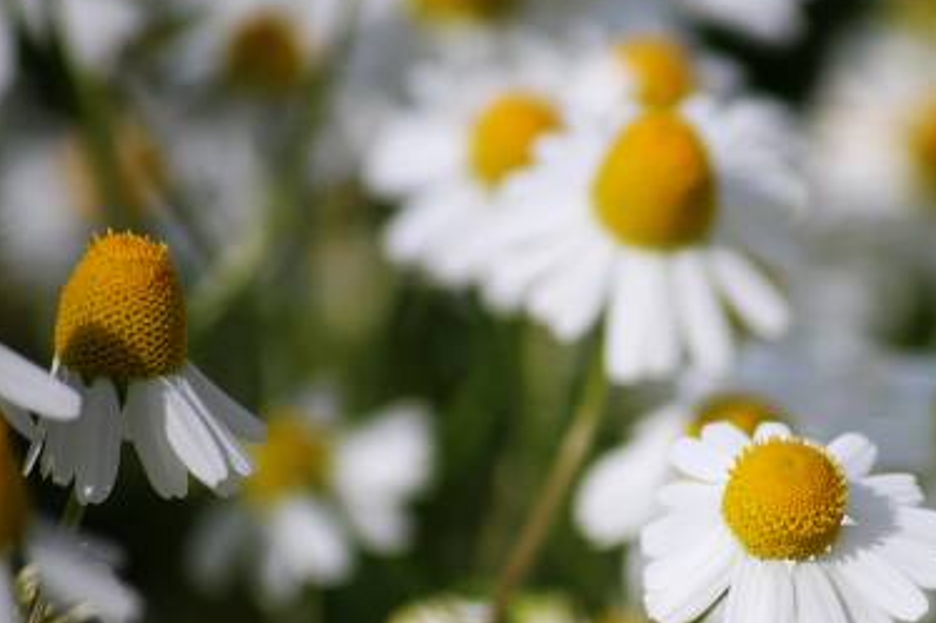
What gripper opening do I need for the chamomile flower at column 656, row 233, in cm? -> 2.2cm.
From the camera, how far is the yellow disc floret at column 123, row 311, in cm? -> 18.0cm.
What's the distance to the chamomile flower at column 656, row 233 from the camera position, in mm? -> 233mm.
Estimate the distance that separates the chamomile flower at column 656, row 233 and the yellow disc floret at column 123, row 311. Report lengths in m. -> 0.061m.
